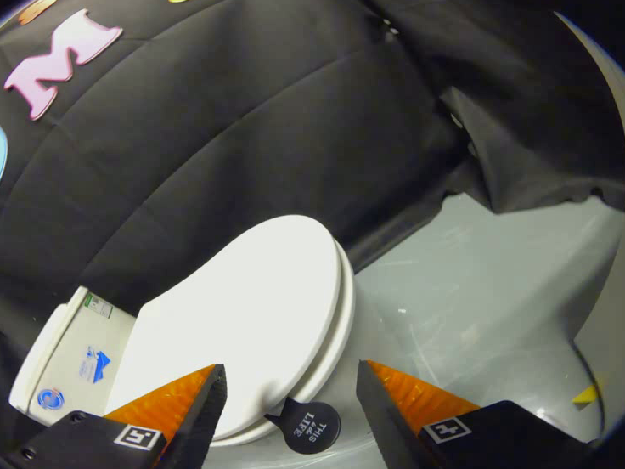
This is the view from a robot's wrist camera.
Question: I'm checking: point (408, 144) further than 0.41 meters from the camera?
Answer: yes

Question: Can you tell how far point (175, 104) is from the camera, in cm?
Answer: roughly 53.8 centimeters

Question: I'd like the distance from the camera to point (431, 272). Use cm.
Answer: roughly 66.5 centimeters

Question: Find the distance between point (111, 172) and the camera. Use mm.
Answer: roughly 552 millimeters

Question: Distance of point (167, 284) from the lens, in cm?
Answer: roughly 72.5 centimeters

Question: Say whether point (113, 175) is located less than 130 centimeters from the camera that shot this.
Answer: yes

